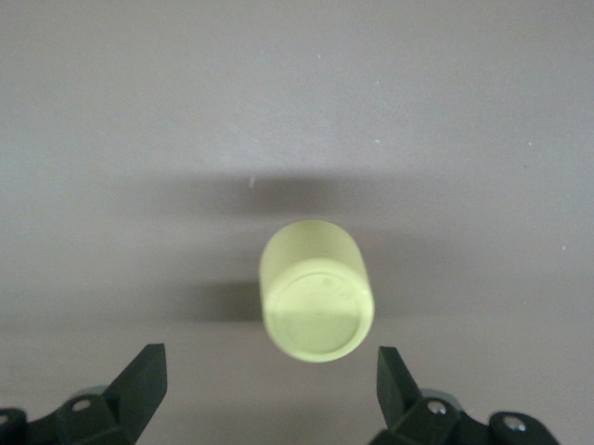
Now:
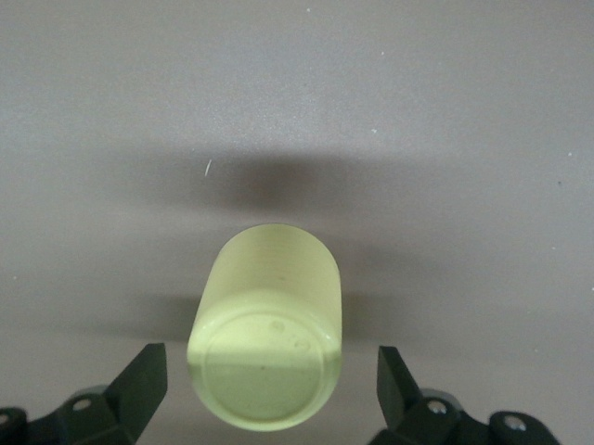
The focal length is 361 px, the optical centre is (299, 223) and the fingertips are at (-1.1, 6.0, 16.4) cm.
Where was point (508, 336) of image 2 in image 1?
[499, 293]
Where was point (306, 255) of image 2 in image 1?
[337, 237]
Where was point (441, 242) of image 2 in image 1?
[438, 222]
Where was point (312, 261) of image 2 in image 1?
[343, 242]
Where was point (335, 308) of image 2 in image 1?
[364, 272]
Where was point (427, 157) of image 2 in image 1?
[420, 157]
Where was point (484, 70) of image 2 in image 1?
[456, 87]
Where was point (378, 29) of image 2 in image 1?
[372, 64]
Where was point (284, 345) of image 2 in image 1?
[332, 296]
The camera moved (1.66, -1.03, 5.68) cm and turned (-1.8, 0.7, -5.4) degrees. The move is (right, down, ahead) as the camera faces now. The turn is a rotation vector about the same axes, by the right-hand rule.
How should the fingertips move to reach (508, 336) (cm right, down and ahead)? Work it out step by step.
Match in image 1: (499, 293)
Lens distortion: small
Without the rotation = (499, 293) rotated by (1.8, -0.7, 5.4) degrees = (485, 299)
Disparity in y = 299 - 336 = -37 px
Pixels from centre = 299 - 223 = 76 px
Depth = (focal length * move down - pixels from centre * move ahead) / disparity = (361 * (-1.03) - 76 * 5.68) / (-37) = (-371.83 - 431.68) / (-37) = -803.51 / (-37) = 21.7 cm
Right of the camera ~ 12.7 cm
Down from the camera ~ 6.9 cm
Offset = (right, down, depth) - fingertips = (12.7, 6.9, 21.7) - (-1.1, 6.0, 16.4) = (13.8, 0.9, 5.3) cm
Would the fingertips close on that exact spot? no
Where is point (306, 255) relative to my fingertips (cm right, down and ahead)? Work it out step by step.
Match in image 1: (337, 237)
Lens distortion: small
Without the rotation = (337, 237) rotated by (1.8, -0.7, 5.4) degrees = (332, 229)
Disparity in x = 332 - 306 = 26 px
Pixels from centre = 332 - 299 = 33 px
Depth = (focal length * move right - pixels from centre * move ahead) / disparity = (361 * 1.66 - 33 * 5.68) / 26 = (599.26 - 187.44) / 26 = 411.82 / 26 = 15.8 cm
Right of the camera = (x - centre x) * depth / focal length = (306 - 299) * 15.8 / 361 = 0.3 cm
Down from the camera = (y - centre y) * depth / focal length = (255 - 223) * 15.8 / 361 = 1.4 cm
Offset = (right, down, depth) - fingertips = (0.3, 1.4, 15.8) - (-1.1, 6.0, 16.4) = (1.4, -4.6, -0.6) cm
Would the fingertips close on that exact spot? no
